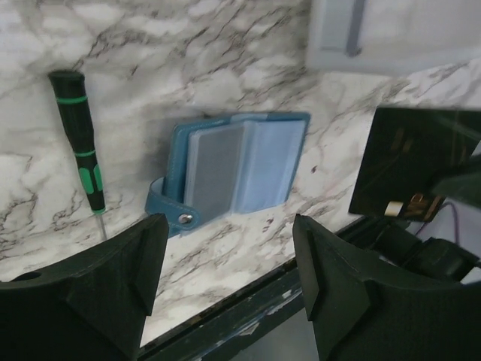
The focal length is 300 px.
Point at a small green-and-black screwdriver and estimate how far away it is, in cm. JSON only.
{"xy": [68, 82], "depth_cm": 15.9}
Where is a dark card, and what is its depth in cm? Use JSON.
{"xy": [415, 144], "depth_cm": 16.0}
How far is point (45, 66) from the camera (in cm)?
16.4
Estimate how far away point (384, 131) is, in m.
0.159
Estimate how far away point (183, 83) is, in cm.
21.2
